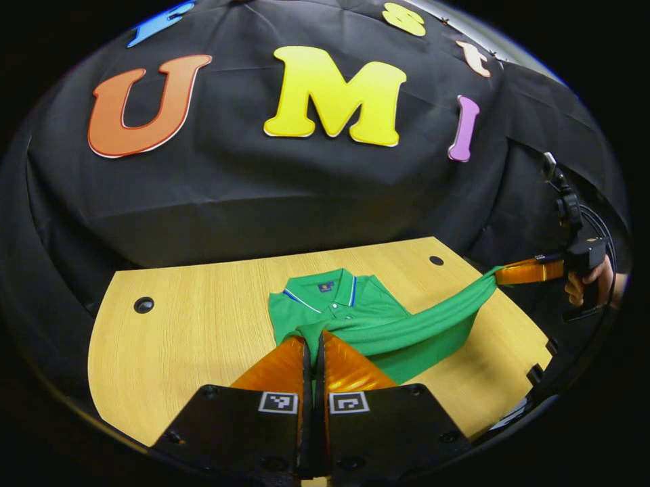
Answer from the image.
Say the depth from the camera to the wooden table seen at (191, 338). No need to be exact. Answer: 294 mm
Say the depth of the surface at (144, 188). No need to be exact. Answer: 336 mm
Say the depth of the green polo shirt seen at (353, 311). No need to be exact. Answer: 420 mm
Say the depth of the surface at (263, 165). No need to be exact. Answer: 430 mm
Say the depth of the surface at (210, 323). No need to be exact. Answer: 342 mm
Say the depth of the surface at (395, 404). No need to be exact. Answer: 56 mm
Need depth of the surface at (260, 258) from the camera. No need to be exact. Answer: 555 mm
